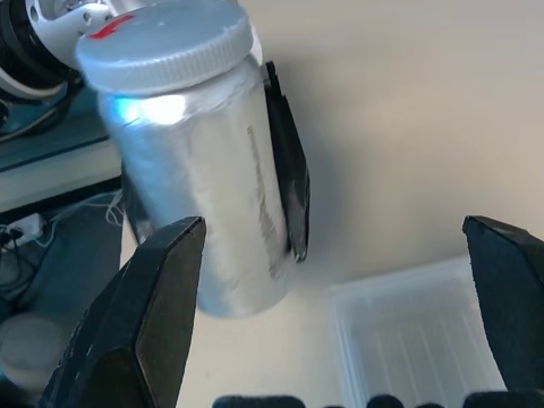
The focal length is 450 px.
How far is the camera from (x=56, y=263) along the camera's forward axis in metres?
1.21

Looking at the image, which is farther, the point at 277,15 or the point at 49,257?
the point at 49,257

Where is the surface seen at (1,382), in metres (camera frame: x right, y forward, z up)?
(-0.244, 0.415, -0.162)

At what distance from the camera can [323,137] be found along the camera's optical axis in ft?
1.22

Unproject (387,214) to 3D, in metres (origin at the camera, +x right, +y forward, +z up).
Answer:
(0.081, 0.309, -0.007)

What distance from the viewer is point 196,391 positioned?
0.864 ft

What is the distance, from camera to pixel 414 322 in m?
0.26

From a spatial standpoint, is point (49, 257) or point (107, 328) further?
point (49, 257)

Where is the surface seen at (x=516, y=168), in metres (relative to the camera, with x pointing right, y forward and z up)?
(0.173, 0.303, 0.025)

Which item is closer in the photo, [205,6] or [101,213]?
[205,6]

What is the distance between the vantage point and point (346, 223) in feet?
1.03

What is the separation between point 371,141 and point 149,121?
24.9 centimetres

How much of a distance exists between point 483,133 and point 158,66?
0.28m

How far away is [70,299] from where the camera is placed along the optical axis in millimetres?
1127

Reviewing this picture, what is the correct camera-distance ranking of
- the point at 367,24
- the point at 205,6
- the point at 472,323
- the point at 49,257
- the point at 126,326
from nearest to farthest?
the point at 126,326 → the point at 205,6 → the point at 472,323 → the point at 367,24 → the point at 49,257

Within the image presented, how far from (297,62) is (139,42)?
333 mm

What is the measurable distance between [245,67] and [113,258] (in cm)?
111.8

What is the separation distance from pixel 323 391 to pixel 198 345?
0.08m

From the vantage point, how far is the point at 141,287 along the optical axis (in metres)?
0.09

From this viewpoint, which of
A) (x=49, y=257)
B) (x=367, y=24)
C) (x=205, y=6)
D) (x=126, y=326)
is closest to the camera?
(x=126, y=326)

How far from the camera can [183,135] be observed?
0.14m

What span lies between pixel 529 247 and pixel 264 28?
0.48 meters

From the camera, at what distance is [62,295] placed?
3.744ft
